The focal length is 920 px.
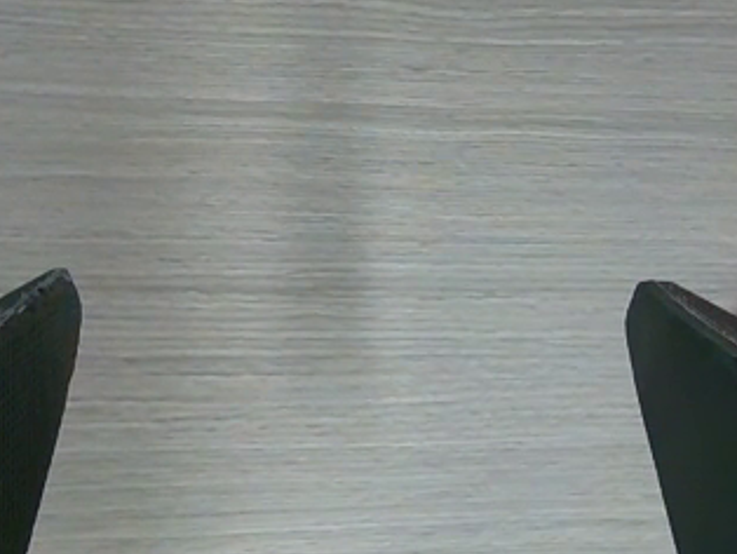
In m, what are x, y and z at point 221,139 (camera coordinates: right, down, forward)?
(-0.054, -0.051, 0.339)

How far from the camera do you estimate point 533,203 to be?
1.166 feet

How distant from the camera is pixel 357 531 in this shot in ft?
1.146

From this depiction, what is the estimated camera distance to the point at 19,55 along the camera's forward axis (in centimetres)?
32.9

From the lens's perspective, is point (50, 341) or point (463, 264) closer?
point (50, 341)

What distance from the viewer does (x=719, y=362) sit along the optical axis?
113 millimetres

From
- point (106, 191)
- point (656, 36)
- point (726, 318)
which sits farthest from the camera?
point (656, 36)

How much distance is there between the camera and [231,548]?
34.3 cm

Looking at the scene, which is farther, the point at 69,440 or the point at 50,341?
the point at 69,440

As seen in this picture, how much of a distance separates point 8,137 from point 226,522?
159mm

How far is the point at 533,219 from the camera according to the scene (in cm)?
35.6

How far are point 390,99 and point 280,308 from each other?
0.089 m

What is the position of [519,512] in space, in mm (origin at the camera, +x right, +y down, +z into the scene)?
(57, 88, 357)

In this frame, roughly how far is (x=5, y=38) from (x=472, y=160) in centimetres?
17.8

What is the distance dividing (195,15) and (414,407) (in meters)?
0.167

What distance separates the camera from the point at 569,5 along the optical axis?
356 mm

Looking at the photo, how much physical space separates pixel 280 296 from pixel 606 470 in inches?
5.60

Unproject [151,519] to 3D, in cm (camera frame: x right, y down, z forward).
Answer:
(-7.7, 8.6, 33.9)

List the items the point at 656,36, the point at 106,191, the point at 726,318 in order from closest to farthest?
the point at 726,318, the point at 106,191, the point at 656,36

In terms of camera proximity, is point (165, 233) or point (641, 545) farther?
point (641, 545)

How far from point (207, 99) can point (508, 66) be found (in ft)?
0.381

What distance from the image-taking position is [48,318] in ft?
0.445

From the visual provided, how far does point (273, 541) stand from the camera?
345 mm
